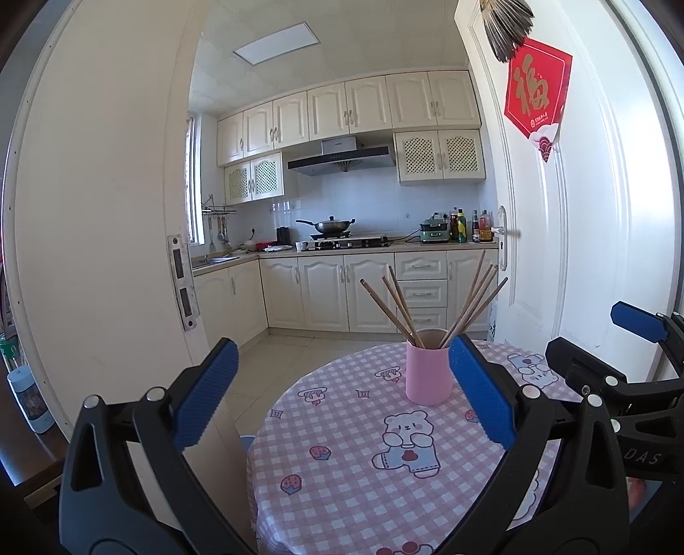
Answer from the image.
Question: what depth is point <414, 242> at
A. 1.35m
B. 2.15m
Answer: B

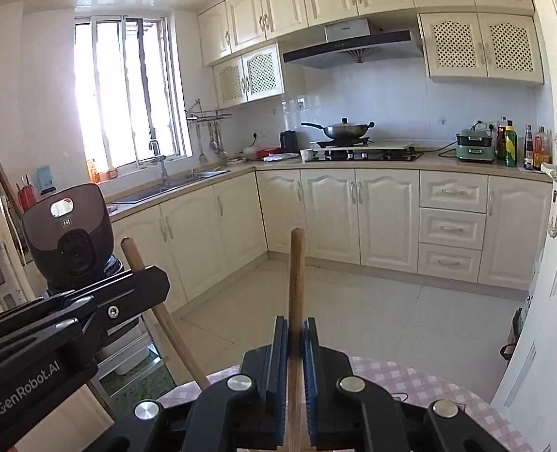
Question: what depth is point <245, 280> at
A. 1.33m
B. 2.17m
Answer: B

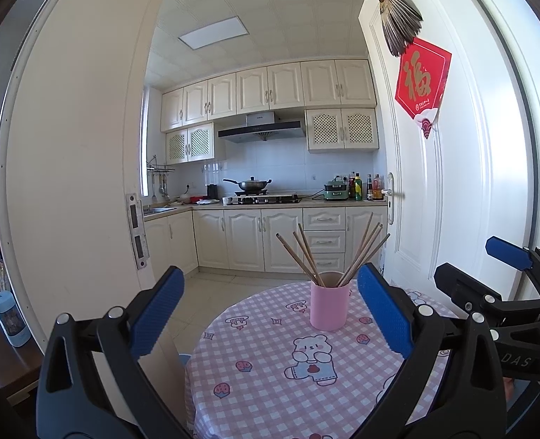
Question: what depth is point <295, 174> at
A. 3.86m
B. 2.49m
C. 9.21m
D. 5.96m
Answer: B

